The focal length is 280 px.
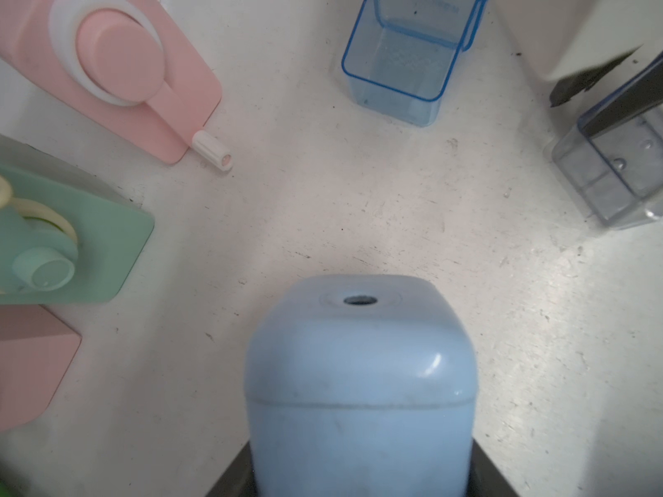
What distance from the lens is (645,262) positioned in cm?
12.9

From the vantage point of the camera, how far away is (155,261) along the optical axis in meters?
0.170

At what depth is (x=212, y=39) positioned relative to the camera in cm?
18.2

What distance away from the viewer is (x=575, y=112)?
0.465 ft

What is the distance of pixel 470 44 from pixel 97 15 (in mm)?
166

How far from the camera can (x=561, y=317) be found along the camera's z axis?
0.432ft

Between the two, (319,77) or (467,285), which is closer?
(467,285)

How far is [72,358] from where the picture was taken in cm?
16.9

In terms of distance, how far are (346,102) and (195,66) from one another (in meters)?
0.081

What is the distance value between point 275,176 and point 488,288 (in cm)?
12.8

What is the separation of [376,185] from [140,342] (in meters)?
0.162

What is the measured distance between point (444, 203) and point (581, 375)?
0.330 ft

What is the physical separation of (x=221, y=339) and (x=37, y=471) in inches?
5.49

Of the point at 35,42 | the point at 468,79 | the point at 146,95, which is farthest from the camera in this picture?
the point at 468,79

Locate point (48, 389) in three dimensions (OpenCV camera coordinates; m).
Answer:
(-0.164, 0.077, 0.162)

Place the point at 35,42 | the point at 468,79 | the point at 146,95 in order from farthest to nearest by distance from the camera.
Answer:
the point at 468,79
the point at 146,95
the point at 35,42

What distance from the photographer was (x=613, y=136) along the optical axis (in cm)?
13.8

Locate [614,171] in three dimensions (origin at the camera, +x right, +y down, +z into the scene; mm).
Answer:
(138, -35, 133)

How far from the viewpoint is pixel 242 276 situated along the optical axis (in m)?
0.160

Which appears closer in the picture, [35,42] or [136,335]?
[35,42]

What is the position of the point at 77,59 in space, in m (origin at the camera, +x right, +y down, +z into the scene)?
(-0.091, -0.063, 0.105)

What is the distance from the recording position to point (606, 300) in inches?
5.10

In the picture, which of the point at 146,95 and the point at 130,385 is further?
the point at 130,385
